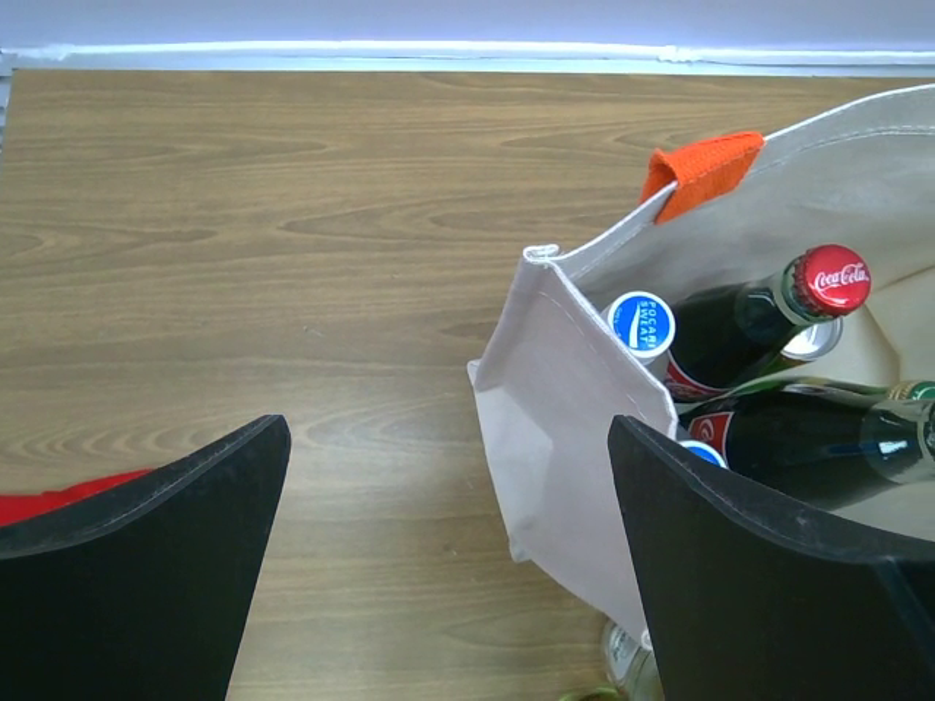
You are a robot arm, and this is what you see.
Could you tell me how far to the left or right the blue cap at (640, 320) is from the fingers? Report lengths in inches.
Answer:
Right 3.1in.
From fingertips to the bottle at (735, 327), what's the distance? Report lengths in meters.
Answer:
0.176m.
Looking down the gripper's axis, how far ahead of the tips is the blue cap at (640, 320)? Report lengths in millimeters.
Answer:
85mm.
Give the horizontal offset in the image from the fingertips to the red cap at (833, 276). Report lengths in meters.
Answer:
Right 0.141m.
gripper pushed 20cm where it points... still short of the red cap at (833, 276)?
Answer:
No.
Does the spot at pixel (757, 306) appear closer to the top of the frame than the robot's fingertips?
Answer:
Yes.
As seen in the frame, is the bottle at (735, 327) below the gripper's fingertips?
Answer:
No.
